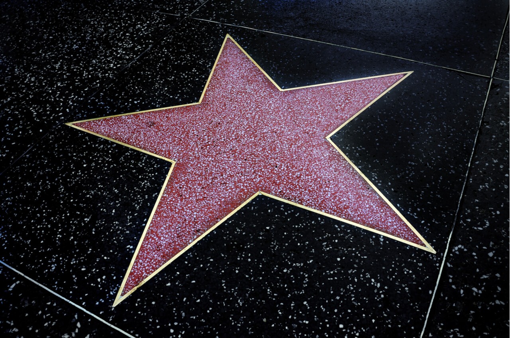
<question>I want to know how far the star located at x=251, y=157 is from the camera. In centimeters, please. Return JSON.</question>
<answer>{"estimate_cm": 109.0}</answer>
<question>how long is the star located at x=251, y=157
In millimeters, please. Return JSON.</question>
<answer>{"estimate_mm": 780}</answer>
